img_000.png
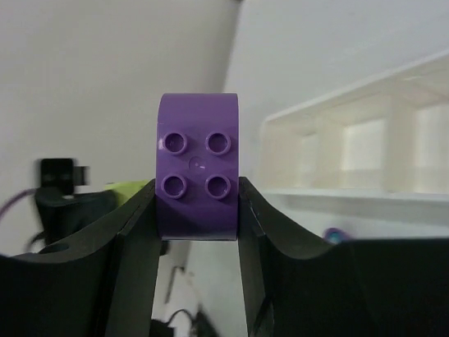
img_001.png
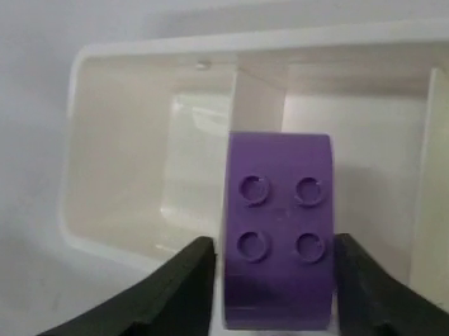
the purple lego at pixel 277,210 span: 5.7 cm
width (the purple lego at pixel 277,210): 3.1 cm
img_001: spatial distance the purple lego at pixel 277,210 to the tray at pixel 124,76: 15.6 cm
